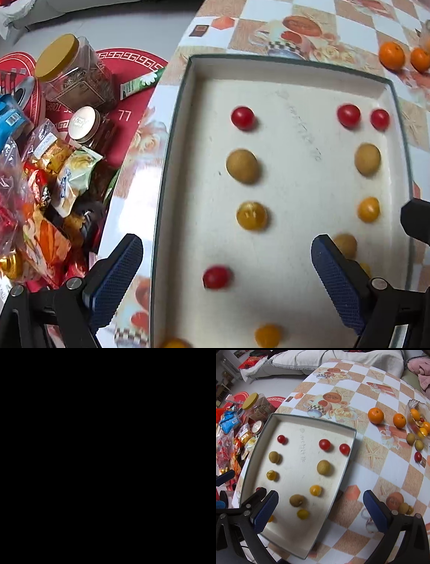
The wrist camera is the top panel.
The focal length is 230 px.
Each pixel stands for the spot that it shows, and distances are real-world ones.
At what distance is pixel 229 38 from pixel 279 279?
0.26m

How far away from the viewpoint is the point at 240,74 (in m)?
0.21

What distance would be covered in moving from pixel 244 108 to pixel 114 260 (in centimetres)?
15.5

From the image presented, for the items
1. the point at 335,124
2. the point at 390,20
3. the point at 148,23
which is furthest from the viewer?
the point at 148,23

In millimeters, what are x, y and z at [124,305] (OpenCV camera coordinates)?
(-87, 124, 176)

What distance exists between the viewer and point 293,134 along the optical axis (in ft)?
0.64

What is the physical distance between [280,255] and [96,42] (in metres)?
1.46

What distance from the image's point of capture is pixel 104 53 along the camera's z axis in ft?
1.72

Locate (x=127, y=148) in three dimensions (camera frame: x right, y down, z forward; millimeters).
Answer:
(-176, -52, 431)

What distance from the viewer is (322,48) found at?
0.22m

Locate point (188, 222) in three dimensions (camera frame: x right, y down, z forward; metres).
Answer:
(-0.022, 0.041, 0.186)

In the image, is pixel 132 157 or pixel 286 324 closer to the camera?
pixel 286 324

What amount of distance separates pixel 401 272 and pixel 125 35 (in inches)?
55.30

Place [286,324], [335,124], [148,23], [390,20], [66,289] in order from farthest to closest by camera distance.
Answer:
1. [148,23]
2. [390,20]
3. [335,124]
4. [286,324]
5. [66,289]

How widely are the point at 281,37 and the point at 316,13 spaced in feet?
0.29

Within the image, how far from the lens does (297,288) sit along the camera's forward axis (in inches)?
6.34

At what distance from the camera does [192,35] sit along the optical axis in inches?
9.77

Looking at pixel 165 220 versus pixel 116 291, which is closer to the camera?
pixel 116 291

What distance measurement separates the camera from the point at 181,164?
190mm

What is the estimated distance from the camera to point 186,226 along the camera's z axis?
18.6 centimetres

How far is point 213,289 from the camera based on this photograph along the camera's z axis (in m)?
0.17

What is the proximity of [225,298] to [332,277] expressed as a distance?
0.11 m

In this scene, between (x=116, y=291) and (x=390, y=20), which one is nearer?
(x=116, y=291)
